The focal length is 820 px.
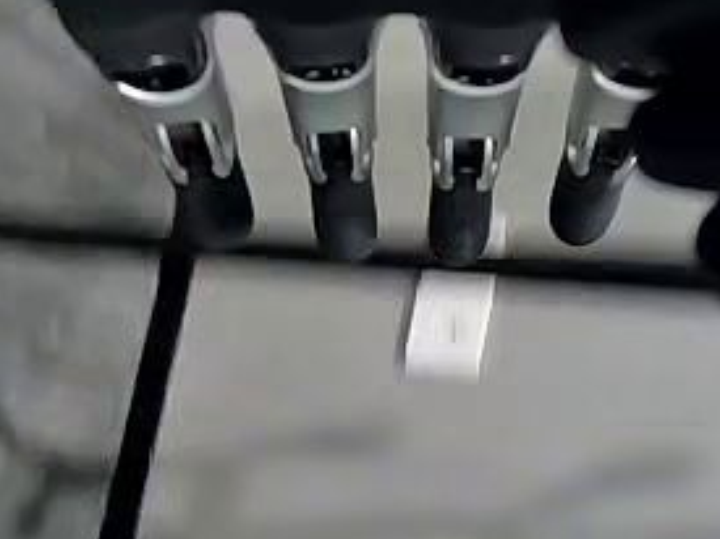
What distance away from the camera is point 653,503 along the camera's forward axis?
0.668 m

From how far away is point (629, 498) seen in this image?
2.227 feet

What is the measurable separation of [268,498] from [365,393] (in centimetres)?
15.1

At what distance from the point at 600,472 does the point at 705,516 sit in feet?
0.322

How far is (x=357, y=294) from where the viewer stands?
34.96 inches

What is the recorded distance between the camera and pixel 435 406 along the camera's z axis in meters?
0.798

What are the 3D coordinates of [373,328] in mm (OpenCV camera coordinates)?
(14, 62, 864)

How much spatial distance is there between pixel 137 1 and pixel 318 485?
2.522ft

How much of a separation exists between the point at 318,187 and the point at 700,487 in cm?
59.6

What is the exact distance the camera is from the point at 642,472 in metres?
0.682

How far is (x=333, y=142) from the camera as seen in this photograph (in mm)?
167

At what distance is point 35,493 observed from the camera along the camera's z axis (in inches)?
30.45

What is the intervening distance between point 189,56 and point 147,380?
831 mm

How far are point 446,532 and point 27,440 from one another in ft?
1.293

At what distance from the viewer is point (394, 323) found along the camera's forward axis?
85.5 cm

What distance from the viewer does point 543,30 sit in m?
0.131

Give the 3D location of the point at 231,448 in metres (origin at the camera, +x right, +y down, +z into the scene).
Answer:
(-0.139, 0.194, 0.885)

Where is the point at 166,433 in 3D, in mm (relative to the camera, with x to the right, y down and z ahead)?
(-217, 185, 931)
